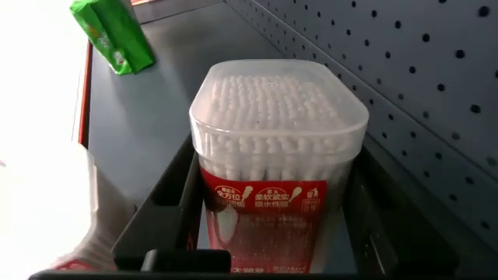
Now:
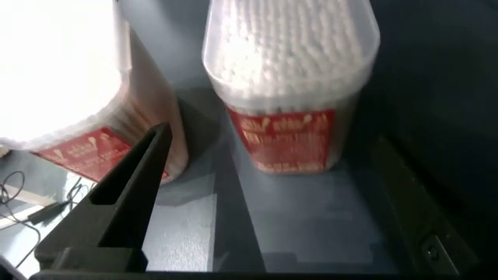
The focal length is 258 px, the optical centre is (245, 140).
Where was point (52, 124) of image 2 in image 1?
[31, 260]
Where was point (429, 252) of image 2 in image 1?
on the gripper
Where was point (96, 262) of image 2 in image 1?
on the gripper
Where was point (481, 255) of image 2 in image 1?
on the gripper
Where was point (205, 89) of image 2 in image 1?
hidden
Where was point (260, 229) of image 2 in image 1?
out of view
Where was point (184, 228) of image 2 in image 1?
out of view
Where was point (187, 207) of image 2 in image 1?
out of view
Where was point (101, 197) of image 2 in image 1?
on the gripper
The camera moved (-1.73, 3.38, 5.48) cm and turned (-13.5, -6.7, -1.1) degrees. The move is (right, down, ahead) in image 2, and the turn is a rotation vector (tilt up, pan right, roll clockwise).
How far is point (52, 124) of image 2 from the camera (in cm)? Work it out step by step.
Match in image 1: (31, 260)
Lens distortion: small
With the camera's turn undone = (31, 260) rotated by (13.5, 6.7, 1.1) degrees = (89, 183)
Parallax in y = 183 − 124 = 59 px
Pixels from centre = 183 − 140 = 43 px
Depth = (focal length × move down − pixels from centre × move ahead) / parallax = (258 × 3.38 − 43 × 5.48) / 59 = (872.04 − 235.64) / 59 = 636.4 / 59 = 10.8 cm
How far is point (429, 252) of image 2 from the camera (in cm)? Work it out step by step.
Match in image 1: it moves with the camera, so can't triangulate
Depth ≈ 8.2 cm
